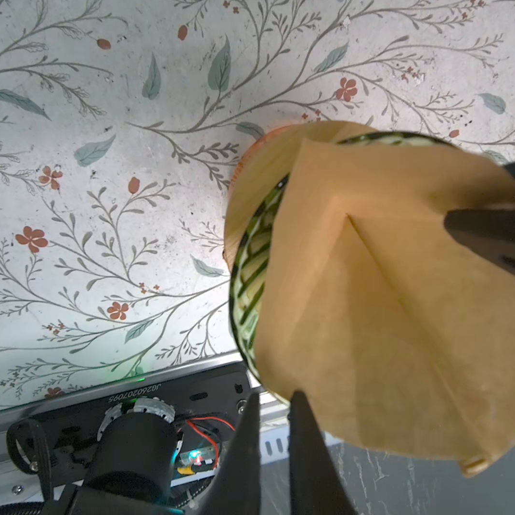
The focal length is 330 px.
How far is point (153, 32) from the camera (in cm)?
20.6
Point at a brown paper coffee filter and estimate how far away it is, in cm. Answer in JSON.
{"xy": [423, 347], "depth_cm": 12.0}
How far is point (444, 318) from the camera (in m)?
0.117
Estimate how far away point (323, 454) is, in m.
0.071
